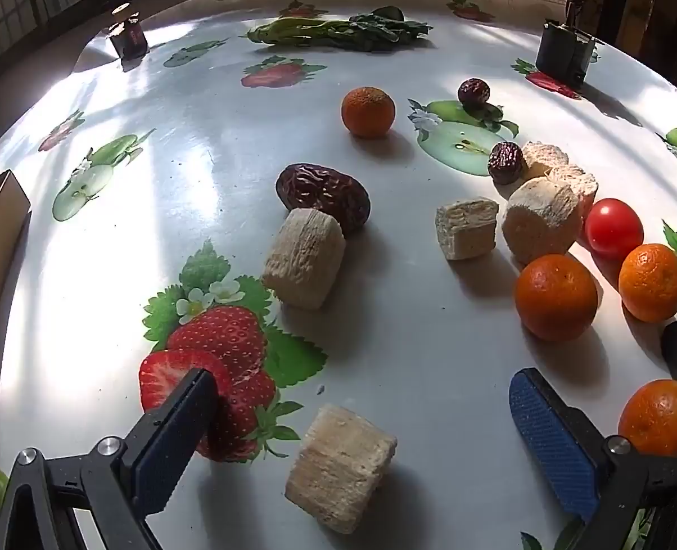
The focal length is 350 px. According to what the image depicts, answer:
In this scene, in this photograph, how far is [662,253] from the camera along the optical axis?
9.8cm

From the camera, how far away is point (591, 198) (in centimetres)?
13.3

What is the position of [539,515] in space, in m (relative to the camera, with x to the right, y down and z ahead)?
(0.064, 0.080, 0.079)

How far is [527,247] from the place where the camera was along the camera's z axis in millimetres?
126

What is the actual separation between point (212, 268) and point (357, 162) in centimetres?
9.4

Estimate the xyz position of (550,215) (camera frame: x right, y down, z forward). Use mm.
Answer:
(81, -23, 113)

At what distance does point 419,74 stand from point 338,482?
0.290 meters

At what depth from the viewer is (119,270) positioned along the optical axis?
0.487ft

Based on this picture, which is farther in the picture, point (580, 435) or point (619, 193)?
point (619, 193)

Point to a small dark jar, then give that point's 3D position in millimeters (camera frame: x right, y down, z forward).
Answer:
(130, 37), at (-351, -381, 388)

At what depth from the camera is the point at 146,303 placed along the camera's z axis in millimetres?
136

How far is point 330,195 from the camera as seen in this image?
13.4cm

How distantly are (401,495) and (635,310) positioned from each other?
12.1 cm

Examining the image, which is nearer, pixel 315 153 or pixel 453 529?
pixel 453 529

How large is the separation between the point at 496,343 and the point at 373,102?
0.139 m

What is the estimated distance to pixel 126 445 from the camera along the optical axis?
0.067 metres

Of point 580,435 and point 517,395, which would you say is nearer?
point 580,435

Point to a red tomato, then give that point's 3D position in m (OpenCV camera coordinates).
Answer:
(614, 228), at (0.124, -0.021, 0.118)

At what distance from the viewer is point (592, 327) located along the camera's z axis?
11.5 centimetres
